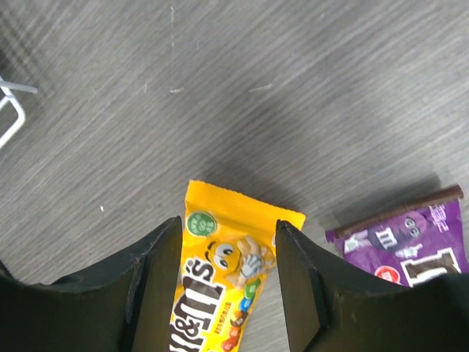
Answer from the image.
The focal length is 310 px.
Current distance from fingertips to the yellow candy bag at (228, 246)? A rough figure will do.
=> 2 cm
